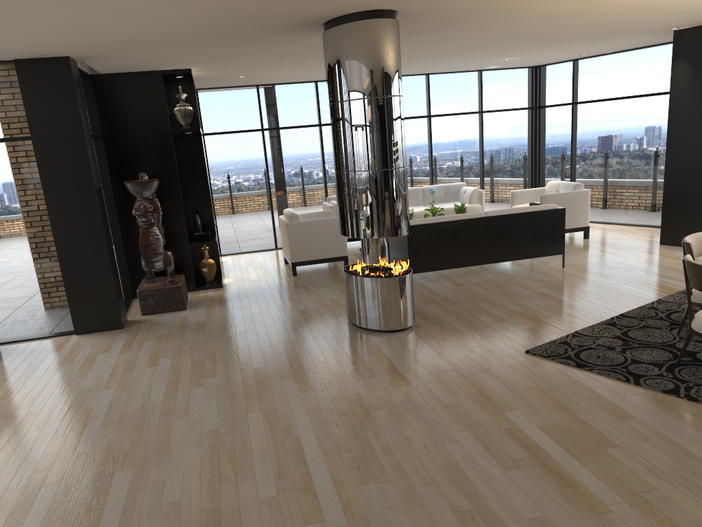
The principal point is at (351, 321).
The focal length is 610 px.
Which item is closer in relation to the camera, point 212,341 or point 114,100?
point 212,341

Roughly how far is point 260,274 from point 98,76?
10.5 feet

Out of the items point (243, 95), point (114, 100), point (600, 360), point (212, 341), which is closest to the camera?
point (600, 360)

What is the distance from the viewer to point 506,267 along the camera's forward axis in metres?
7.89

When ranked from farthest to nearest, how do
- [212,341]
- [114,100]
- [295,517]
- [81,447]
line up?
[114,100]
[212,341]
[81,447]
[295,517]

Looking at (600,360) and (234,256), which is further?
(234,256)

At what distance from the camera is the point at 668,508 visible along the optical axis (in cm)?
282

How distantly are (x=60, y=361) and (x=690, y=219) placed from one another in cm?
778

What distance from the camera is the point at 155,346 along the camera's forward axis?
5.85 m

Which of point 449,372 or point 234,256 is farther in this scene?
point 234,256

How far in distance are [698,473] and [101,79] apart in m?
7.21

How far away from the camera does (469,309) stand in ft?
20.3

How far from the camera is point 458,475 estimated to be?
10.6ft

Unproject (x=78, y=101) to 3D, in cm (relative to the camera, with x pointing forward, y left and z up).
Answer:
(591, 266, 214)

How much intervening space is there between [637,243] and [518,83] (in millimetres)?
4082

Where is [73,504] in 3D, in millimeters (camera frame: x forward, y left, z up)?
(3279, 1503, -988)

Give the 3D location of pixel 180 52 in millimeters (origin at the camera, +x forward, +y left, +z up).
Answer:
(6116, 1722, 2716)

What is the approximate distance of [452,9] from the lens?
16.8 ft

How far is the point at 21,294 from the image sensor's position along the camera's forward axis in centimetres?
634

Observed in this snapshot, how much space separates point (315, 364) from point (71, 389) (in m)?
2.00

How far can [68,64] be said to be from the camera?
579 centimetres

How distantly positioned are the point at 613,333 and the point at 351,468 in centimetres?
287

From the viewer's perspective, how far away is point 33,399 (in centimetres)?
481
